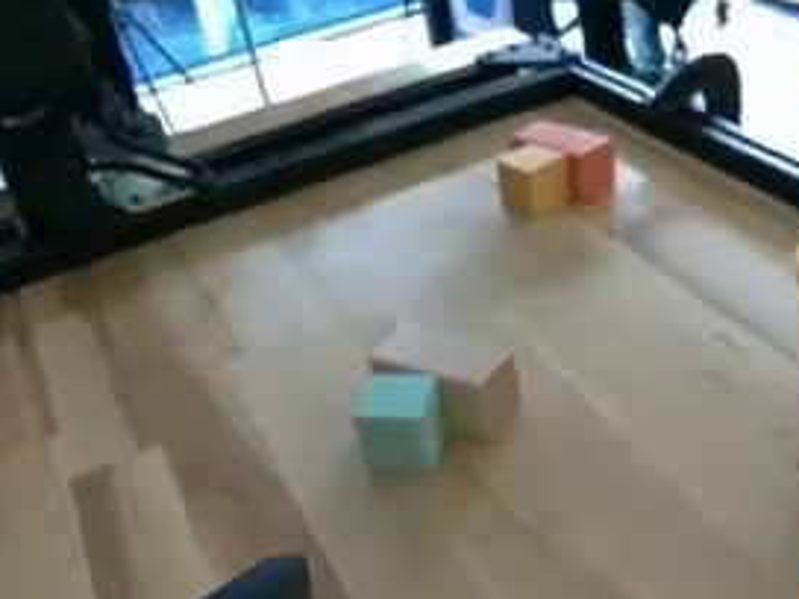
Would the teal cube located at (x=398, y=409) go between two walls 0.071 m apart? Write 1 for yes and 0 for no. 1
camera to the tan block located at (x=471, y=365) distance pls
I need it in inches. 16.2 in
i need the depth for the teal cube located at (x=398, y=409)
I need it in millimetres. 394 mm
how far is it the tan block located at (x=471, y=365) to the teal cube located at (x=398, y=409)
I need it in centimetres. 3.9 cm
